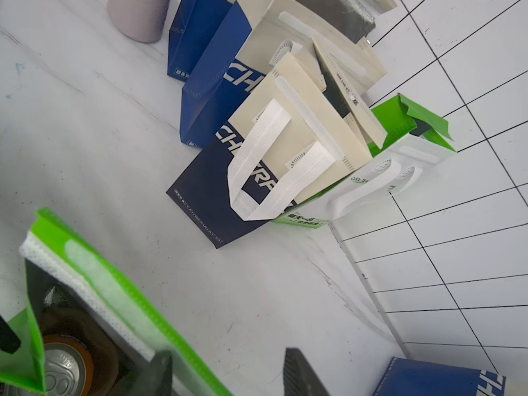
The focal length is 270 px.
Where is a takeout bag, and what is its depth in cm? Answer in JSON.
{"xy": [268, 26], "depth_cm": 31.9}
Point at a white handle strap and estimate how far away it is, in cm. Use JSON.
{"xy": [350, 200], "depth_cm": 41.5}
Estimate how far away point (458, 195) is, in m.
0.464
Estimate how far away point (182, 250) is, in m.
0.427
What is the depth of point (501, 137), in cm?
40.2
